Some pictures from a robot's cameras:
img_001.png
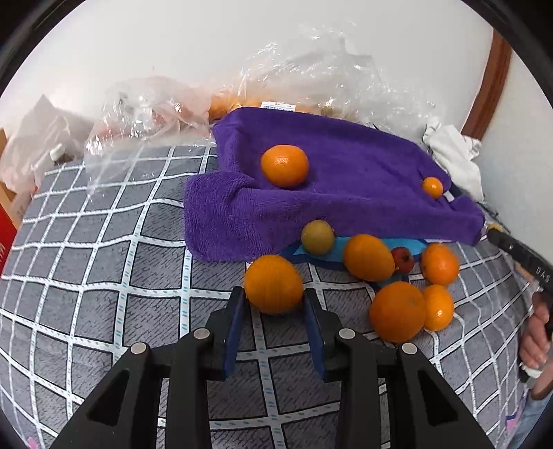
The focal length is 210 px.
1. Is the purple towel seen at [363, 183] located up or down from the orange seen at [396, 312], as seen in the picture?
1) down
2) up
2
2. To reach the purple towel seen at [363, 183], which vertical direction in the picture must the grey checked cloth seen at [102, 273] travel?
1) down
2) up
2
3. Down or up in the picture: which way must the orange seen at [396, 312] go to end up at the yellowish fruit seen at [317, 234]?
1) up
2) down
1
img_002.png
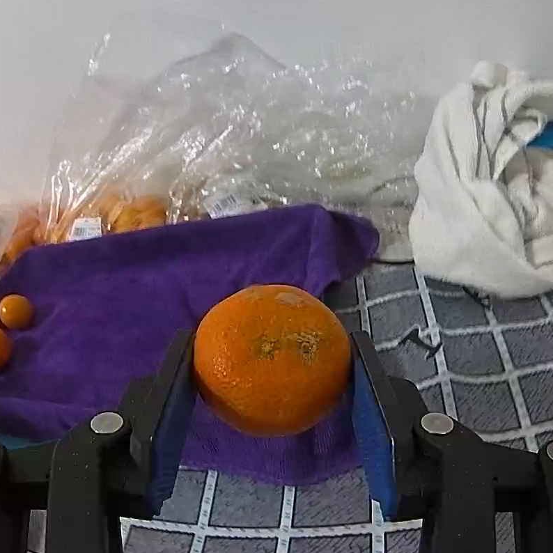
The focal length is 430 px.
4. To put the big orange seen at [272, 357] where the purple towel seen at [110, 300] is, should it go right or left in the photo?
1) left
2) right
1
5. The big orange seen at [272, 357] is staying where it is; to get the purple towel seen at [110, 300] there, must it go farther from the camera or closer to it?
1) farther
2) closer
2
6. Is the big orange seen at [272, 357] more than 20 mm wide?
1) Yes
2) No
1
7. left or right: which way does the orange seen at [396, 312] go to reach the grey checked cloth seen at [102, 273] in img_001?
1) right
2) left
2
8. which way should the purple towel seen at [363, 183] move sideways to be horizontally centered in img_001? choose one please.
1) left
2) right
1
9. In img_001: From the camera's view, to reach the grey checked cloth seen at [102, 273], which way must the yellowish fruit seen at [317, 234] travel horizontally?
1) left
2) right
1
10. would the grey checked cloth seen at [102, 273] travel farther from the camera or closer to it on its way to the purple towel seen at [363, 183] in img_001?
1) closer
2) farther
2
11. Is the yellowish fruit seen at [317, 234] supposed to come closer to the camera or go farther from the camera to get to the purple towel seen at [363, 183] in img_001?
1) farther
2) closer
1
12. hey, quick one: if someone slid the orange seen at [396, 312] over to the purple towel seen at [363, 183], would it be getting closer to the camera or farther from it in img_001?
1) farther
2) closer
1
